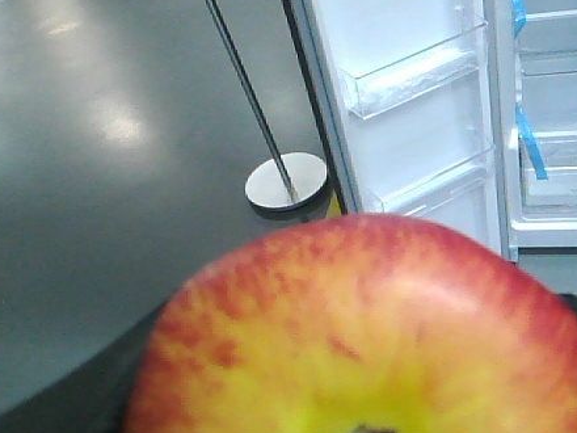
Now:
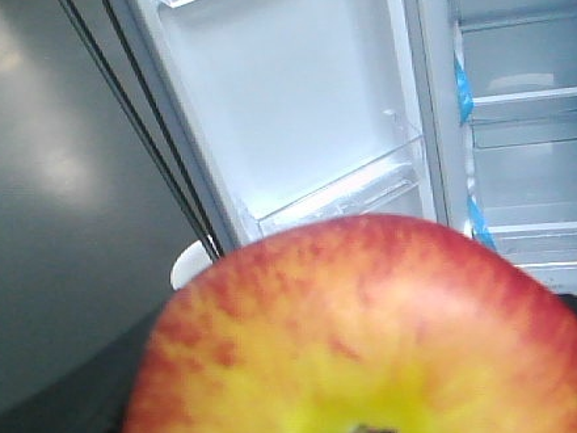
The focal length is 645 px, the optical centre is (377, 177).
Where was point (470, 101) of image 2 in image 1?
[522, 17]
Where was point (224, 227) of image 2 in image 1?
[326, 92]
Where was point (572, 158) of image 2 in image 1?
out of view
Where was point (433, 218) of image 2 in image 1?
[489, 108]
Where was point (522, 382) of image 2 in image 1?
moved
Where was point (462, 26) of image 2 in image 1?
out of view
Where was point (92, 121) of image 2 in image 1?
[164, 64]
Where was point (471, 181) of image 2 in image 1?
[519, 96]
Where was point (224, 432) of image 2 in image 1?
moved
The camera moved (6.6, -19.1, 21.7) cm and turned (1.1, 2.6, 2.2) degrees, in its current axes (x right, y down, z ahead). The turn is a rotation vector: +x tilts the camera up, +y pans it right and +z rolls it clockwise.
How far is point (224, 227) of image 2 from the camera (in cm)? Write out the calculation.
Match in image 1: (326, 92)
Lens distortion: small
With the camera's turn undone = (326, 92) rotated by (-1.1, -2.6, -2.2) degrees = (294, 107)
Parallax in y = 107 - 227 = -120 px
Pixels from centre = 107 - 177 = -70 px
Depth = (focal length * move down - pixels from centre * move ahead) / parallax = (645 * (-19.1) - (-70) * 21.7) / (-120) = (-12319.5 - (-1519)) / (-120) = -10800.5 / (-120) = 90.0 cm
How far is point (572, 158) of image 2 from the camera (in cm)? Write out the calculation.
Match in image 1: out of view, so can't triangulate
Depth ≈ 151.8 cm
